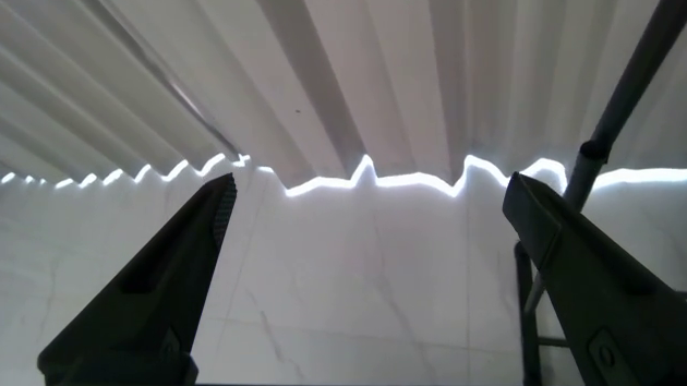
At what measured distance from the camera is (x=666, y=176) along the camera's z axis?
1003 millimetres

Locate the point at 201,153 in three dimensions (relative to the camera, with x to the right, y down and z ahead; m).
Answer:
(-0.601, -0.167, 1.504)

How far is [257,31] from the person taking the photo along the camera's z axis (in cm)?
80.2

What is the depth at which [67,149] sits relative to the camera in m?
1.476

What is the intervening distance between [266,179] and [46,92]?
79.1cm

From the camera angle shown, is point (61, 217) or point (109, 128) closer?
point (109, 128)

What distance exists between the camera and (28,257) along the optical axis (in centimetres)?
157.4

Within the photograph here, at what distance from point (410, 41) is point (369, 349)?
82.2 centimetres

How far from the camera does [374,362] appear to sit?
3.272 ft

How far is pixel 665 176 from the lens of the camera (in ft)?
3.295

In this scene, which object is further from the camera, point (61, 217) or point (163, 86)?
point (61, 217)

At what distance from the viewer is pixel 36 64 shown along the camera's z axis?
3.615 feet

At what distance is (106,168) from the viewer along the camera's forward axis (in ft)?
5.182

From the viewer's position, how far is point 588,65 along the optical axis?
795 mm

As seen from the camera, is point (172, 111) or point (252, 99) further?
point (172, 111)

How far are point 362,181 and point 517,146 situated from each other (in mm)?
507

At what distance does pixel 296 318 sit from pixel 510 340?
620mm

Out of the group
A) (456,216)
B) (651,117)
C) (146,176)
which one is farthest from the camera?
(146,176)

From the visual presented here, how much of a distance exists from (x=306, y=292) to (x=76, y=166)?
49.12 inches

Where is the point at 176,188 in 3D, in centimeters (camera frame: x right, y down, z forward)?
(-70.9, -1.9, 150.4)

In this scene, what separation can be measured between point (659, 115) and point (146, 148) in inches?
66.63

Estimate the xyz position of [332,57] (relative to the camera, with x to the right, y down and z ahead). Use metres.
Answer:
(-0.026, -0.325, 0.855)

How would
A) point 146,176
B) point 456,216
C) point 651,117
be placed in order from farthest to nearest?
point 146,176
point 456,216
point 651,117
